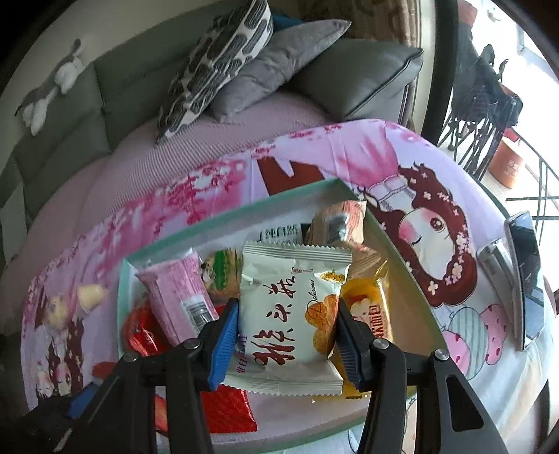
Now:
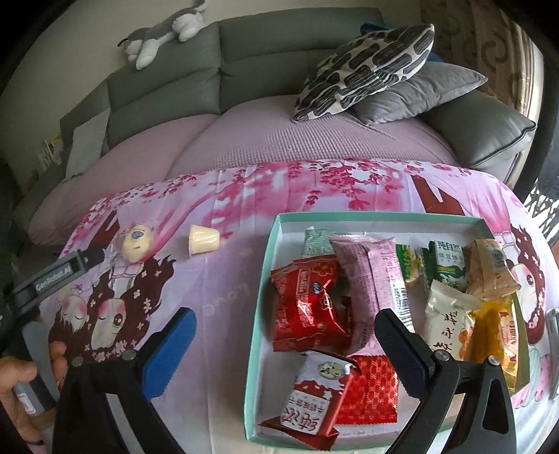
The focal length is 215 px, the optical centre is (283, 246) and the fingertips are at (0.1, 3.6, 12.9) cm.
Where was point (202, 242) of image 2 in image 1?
[90, 298]
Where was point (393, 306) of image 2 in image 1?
[187, 324]
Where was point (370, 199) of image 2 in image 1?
[208, 206]
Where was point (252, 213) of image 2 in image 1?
[120, 258]
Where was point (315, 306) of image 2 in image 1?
[143, 342]
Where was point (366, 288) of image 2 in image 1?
[161, 314]
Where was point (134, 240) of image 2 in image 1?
[53, 312]
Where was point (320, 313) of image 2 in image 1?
[148, 345]
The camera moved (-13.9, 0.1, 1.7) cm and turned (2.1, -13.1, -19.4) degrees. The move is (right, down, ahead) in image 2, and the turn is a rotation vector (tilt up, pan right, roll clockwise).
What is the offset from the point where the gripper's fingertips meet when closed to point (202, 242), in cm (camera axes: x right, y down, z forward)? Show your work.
Same point in image 1: (90, 298)
Lens distortion: too large to triangulate
Estimated depth ≈ 25.0 cm
Right of the camera ≈ -9.9 cm
Down from the camera ≈ -0.5 cm
From the fingertips = (right, down, depth) - fingertips = (-9.9, -0.5, 25.0) - (0.1, 3.6, 12.9) = (-10.0, -4.1, 12.1) cm
If I closed now, would that point be between the fingertips? no
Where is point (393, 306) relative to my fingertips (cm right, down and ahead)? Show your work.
Same point in image 1: (187, 324)
Lens distortion: too large to triangulate
Estimated depth ≈ 14.0 cm
Right of the camera ≈ 8.1 cm
Down from the camera ≈ 4.4 cm
From the fingertips = (right, down, depth) - fingertips = (8.1, 4.4, 14.0) - (0.1, 3.6, 12.9) = (8.0, 0.8, 1.1) cm
If I closed now, would that point be between the fingertips? no
